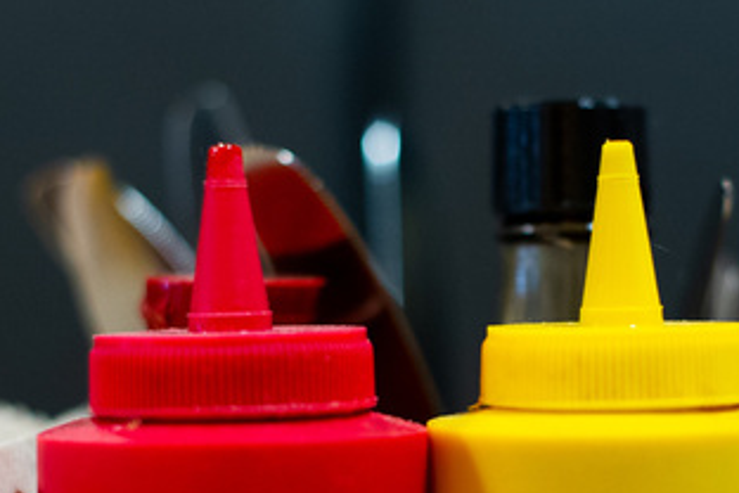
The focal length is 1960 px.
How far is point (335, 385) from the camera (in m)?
0.368
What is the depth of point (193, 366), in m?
0.363
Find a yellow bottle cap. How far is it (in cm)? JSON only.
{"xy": [621, 330], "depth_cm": 36.8}
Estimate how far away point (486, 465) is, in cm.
36.7
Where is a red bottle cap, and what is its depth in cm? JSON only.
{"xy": [230, 337], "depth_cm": 36.4}
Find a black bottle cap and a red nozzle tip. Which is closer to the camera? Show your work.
Black bottle cap: pixel (557, 155), depth: about 42.8 cm
Red nozzle tip: pixel (228, 252), depth: about 38.1 cm
Comparison: 38.1 < 42.8
Closer: red nozzle tip
